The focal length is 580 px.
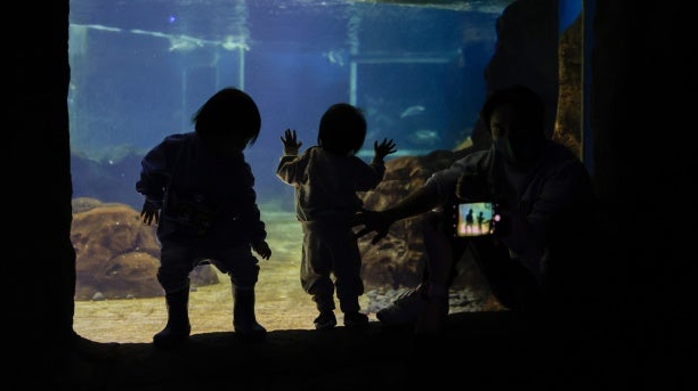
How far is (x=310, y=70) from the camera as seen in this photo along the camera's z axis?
186 feet

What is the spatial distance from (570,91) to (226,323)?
19.1ft

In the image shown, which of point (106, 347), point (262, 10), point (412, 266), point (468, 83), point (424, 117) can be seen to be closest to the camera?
point (106, 347)

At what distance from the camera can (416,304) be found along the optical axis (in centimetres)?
338

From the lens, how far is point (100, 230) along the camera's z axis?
12083mm

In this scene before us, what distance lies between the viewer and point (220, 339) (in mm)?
3319

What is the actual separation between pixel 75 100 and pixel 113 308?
6653 cm

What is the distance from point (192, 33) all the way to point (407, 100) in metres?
16.6

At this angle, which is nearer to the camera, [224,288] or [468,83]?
[224,288]

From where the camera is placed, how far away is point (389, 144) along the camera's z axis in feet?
12.9

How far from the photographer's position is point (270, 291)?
10700 millimetres

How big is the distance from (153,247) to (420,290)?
33.7 feet

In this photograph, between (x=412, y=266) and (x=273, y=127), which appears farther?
(x=273, y=127)

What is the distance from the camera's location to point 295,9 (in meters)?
27.7

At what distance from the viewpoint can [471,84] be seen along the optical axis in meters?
23.0

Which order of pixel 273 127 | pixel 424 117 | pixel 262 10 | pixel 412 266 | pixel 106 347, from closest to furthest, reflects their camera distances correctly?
pixel 106 347 < pixel 412 266 < pixel 262 10 < pixel 424 117 < pixel 273 127

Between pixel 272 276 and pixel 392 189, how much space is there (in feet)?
10.4

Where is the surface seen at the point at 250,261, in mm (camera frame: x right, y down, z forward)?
(-582, 390, 3407)

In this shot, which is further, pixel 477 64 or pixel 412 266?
pixel 477 64

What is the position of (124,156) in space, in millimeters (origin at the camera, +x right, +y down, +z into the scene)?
(-11100, -1919, 28586)

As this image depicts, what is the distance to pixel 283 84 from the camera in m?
61.9

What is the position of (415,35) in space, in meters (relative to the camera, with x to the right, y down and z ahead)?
(3.87, -9.25, 33.70)

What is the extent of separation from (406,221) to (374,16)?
63.5 feet
